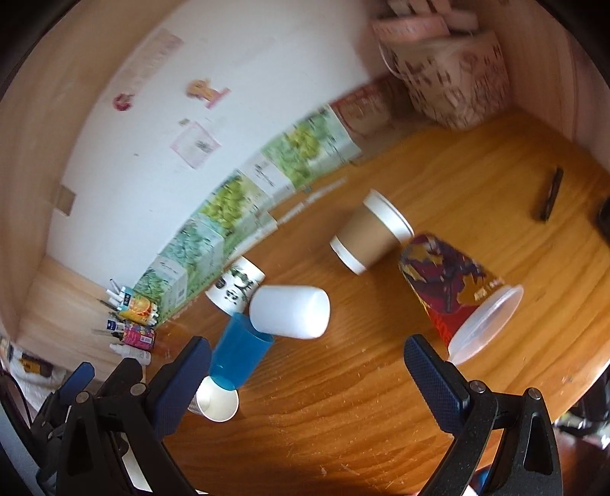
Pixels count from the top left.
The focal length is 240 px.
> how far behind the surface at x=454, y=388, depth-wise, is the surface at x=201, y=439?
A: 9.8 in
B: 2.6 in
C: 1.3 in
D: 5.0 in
A
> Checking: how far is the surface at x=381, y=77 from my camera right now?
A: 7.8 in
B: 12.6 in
B
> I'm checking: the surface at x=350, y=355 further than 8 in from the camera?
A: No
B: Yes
B
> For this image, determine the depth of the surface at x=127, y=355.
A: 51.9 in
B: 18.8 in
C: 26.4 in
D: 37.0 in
B
